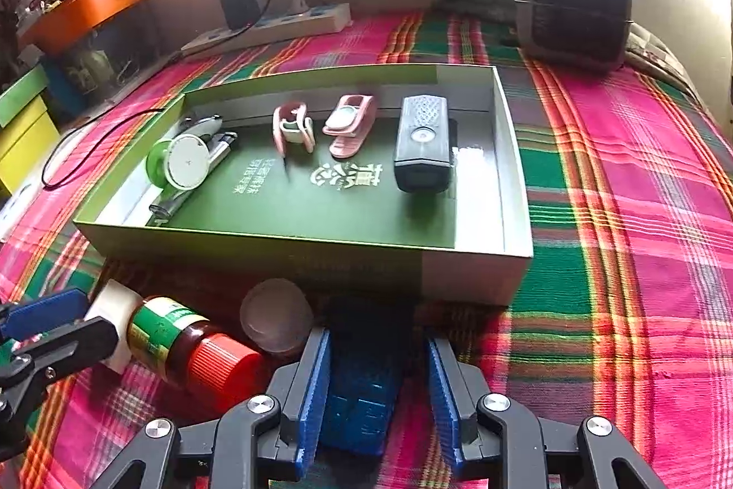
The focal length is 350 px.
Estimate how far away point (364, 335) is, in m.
0.12
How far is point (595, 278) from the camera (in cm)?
13.4
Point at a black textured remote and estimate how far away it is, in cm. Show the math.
Position in the image: (425, 142)
Opposite edges: (396, 143), (451, 143)
Apparent span = 451 − 396 = 55 px
Actual span ≈ 2.7 cm
Distance from the camera = focal length × actual span / apparent span = 350 × 2.7 / 55 = 17.2 cm
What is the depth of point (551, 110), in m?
0.22
